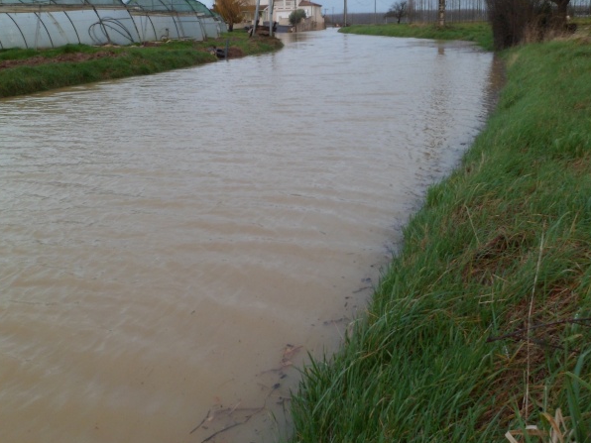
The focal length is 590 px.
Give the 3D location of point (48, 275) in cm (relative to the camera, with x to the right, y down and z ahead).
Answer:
(-164, 36, 380)

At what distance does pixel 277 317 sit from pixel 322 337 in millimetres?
313

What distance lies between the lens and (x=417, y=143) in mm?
7634

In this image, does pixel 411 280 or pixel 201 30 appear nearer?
pixel 411 280

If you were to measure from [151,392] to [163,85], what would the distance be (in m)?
13.5

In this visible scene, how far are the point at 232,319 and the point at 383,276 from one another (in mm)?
1004

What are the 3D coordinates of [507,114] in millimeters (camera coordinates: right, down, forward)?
(2800, -1426, 7930)

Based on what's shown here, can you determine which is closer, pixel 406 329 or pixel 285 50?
pixel 406 329

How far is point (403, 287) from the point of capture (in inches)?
122

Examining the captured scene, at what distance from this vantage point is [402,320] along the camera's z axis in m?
2.73

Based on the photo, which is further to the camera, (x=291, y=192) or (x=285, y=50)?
(x=285, y=50)

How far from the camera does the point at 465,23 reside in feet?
148

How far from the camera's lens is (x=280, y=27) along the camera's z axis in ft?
224

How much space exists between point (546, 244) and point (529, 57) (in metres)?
12.6

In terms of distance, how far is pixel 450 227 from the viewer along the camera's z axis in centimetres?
386

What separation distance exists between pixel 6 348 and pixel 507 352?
7.94 feet

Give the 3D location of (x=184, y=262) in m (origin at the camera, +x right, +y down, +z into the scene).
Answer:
(-0.76, 0.28, 4.01)

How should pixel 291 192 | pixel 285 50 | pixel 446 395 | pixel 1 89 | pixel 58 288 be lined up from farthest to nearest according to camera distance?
pixel 285 50, pixel 1 89, pixel 291 192, pixel 58 288, pixel 446 395

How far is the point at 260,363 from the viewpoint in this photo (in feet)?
9.57

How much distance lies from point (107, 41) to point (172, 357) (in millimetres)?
24178

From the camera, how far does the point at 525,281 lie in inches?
113

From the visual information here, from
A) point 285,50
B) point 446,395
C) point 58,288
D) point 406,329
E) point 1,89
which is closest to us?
point 446,395

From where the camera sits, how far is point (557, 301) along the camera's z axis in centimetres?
269
